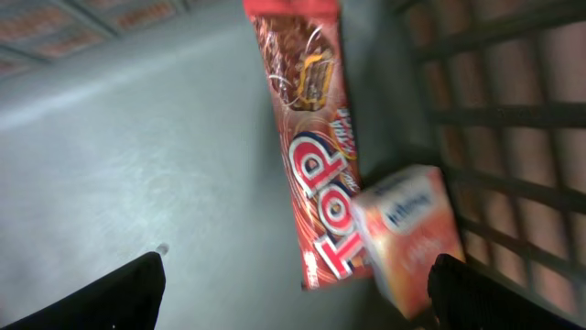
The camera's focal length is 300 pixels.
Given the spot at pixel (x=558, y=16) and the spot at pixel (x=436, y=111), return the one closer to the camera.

the spot at pixel (x=558, y=16)

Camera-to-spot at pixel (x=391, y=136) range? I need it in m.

0.184 m

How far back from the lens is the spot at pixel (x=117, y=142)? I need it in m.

0.165 m

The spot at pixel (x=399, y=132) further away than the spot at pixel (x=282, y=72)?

yes

